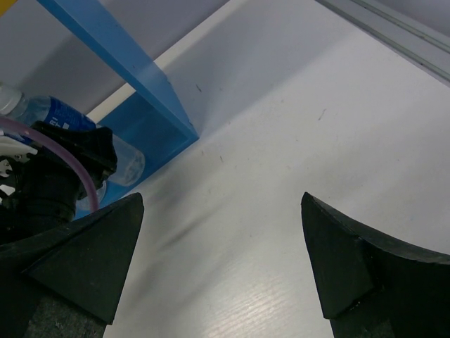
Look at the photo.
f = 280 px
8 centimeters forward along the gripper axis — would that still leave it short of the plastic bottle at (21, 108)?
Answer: yes
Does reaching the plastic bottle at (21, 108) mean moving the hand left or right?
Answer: left
